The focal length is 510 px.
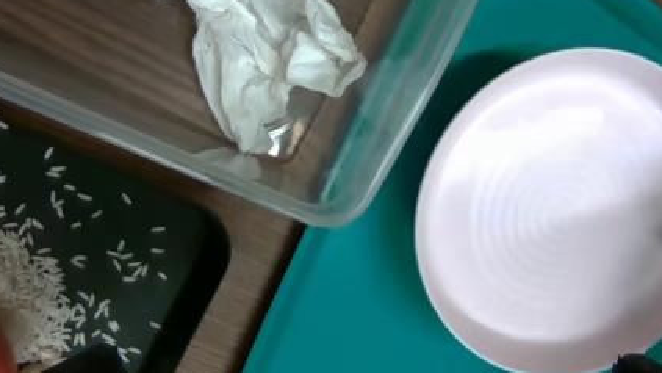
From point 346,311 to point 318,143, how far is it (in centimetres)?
10.3

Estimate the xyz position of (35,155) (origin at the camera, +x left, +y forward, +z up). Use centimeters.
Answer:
(14.1, 25.3, 1.4)

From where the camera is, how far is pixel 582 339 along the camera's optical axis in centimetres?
33.1

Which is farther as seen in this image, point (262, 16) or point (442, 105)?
point (442, 105)

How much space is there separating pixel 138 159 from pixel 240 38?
8.1 centimetres

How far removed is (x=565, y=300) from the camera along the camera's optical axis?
326 millimetres

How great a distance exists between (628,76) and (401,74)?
0.163 m

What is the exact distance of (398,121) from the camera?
0.644 feet

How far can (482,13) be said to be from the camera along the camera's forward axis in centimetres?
30.2

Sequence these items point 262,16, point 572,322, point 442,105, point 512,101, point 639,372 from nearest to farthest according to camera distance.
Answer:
point 639,372
point 262,16
point 512,101
point 442,105
point 572,322

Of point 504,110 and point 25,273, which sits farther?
point 504,110

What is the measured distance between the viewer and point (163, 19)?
10.22 inches

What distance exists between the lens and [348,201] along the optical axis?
0.195 metres

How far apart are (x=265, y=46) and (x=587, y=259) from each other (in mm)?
243

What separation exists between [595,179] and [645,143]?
3.7 centimetres

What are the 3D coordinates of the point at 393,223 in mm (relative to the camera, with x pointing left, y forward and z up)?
(-38, 308, -22)

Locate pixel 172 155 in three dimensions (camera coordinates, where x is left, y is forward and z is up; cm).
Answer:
(5.4, 18.0, 1.0)

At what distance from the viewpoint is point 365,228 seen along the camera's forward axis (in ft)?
0.995

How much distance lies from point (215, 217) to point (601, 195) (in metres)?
0.239

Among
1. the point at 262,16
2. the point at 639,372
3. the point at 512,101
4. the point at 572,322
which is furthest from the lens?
the point at 572,322

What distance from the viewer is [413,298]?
31.9 centimetres

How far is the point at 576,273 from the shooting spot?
32.4 centimetres

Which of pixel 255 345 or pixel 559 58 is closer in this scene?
pixel 559 58
